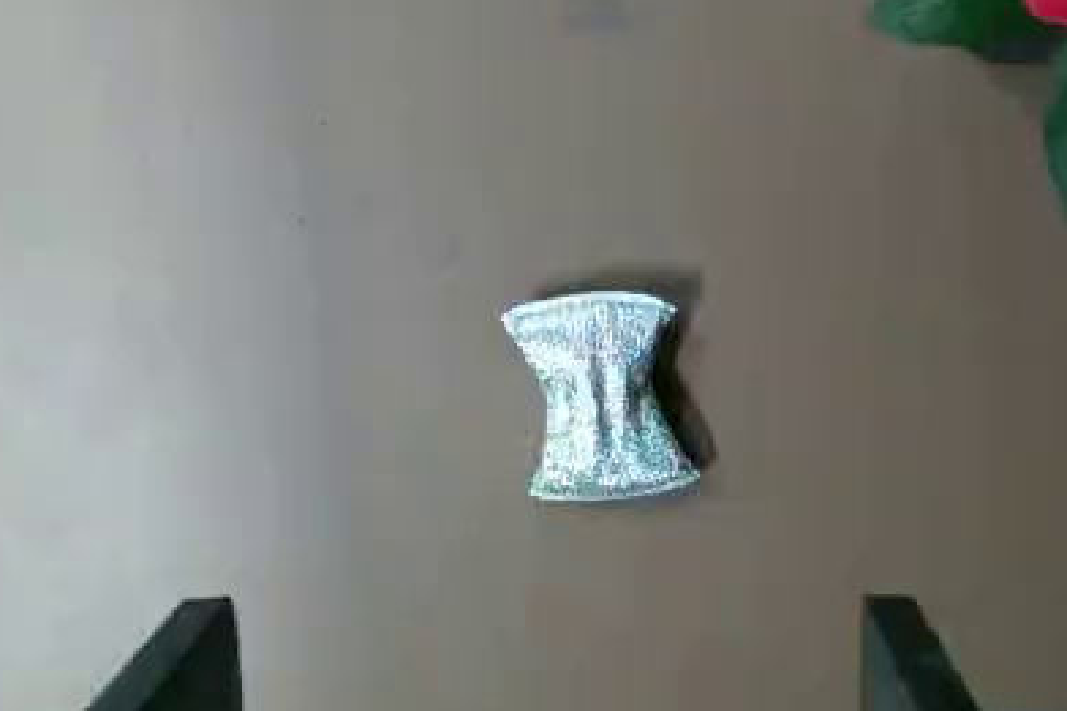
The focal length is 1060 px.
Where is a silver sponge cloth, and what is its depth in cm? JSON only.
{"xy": [608, 450], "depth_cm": 58.0}
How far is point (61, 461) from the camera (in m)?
0.612
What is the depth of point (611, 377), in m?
0.572
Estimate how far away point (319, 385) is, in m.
0.602
